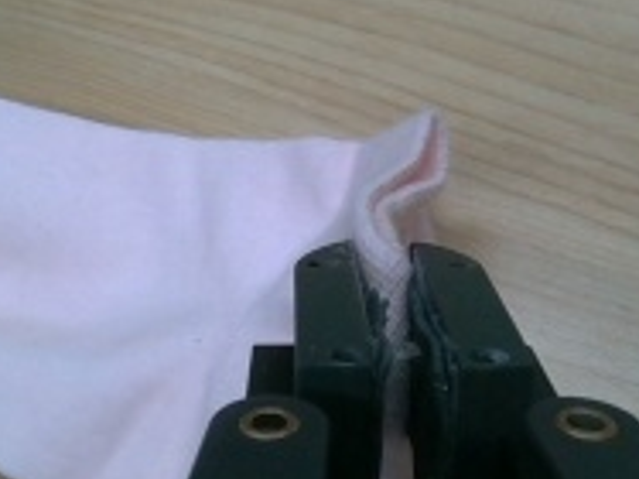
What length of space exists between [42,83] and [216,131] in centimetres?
6.6

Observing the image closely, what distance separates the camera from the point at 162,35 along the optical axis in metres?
0.20

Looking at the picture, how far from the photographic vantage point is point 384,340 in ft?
0.31

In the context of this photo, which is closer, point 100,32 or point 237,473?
point 237,473

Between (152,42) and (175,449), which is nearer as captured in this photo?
(175,449)

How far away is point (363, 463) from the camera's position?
7.7cm

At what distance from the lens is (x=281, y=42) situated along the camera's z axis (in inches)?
7.33

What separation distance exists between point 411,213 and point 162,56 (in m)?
0.10

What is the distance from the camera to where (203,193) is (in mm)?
151

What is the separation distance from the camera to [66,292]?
15.8 cm

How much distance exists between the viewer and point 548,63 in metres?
0.16

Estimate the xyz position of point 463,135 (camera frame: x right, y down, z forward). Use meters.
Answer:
(0.030, -0.021, 0.155)

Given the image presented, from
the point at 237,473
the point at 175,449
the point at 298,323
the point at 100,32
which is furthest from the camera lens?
the point at 100,32

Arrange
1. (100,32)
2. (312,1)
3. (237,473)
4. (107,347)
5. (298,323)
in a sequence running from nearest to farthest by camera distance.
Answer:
(237,473) → (298,323) → (107,347) → (312,1) → (100,32)

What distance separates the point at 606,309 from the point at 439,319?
0.180ft

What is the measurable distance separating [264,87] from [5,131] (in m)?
0.06

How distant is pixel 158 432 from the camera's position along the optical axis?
11.9cm

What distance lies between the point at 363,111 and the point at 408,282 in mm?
75

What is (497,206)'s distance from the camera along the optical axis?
144mm

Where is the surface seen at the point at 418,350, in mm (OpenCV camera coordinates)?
(12, 13, 89)

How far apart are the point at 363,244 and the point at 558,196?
0.05 metres

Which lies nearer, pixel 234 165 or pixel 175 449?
pixel 175 449

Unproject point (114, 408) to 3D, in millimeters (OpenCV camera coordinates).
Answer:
(-35, 29, 128)
